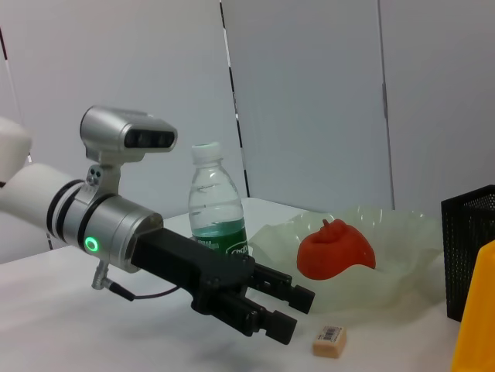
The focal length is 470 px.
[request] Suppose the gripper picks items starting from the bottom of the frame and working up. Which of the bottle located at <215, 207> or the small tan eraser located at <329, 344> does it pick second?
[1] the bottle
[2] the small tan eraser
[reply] 1
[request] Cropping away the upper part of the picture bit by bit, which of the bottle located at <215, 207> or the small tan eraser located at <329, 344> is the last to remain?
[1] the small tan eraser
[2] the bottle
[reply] 1
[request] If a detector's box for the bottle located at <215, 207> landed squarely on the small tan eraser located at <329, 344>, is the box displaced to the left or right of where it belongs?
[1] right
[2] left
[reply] 1
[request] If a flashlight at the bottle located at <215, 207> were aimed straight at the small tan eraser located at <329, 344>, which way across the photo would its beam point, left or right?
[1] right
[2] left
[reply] 1
